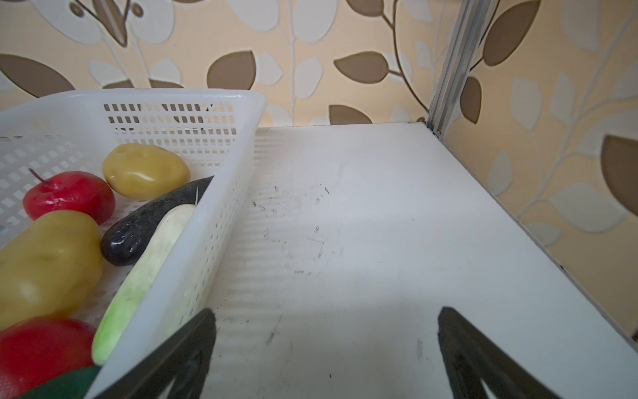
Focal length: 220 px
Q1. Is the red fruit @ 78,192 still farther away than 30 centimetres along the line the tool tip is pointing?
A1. no

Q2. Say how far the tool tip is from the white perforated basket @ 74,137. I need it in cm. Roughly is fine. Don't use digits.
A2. thirty-five centimetres

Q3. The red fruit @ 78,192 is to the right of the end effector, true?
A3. no

